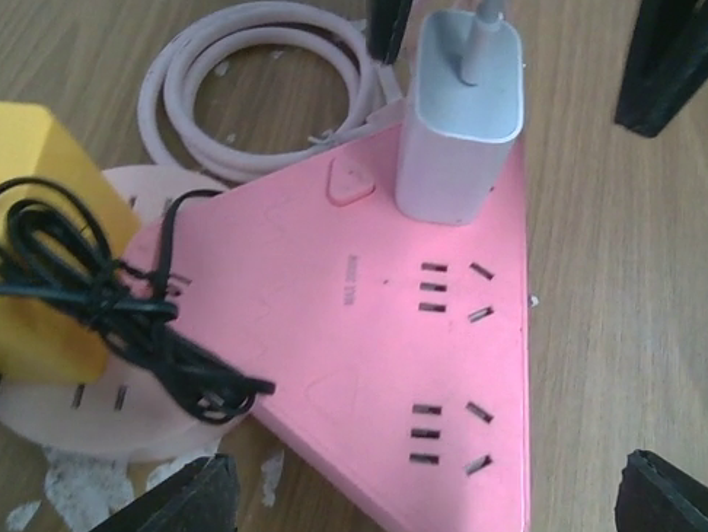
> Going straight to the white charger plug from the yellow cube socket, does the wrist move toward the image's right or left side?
right
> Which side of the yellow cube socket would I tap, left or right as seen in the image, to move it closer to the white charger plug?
left
